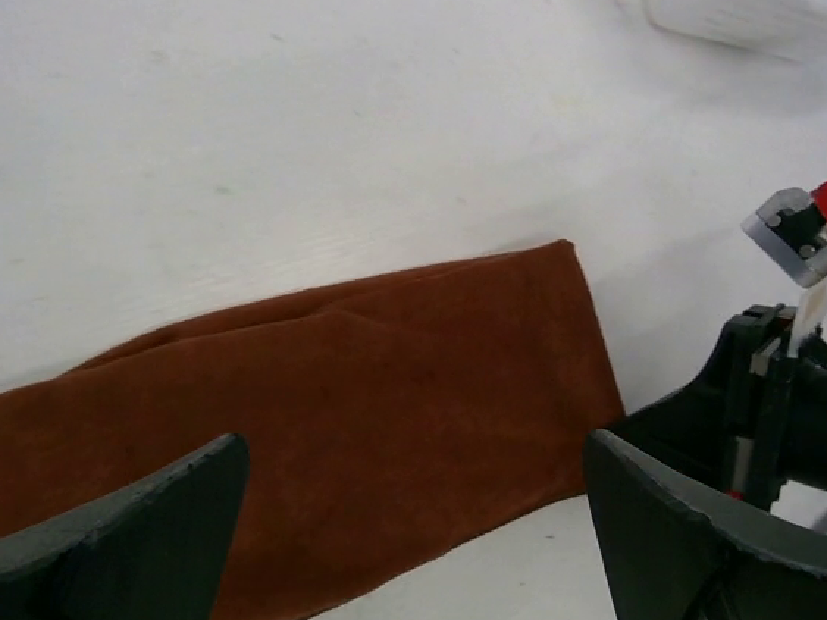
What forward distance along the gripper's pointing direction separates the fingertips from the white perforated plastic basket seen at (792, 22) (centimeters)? The white perforated plastic basket seen at (792, 22): 35.5 centimetres.
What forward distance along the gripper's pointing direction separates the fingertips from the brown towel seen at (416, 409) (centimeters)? The brown towel seen at (416, 409): 9.5 centimetres.
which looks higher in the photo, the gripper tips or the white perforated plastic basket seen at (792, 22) The white perforated plastic basket seen at (792, 22) is higher in the photo.
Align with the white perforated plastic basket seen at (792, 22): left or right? Looks like right.
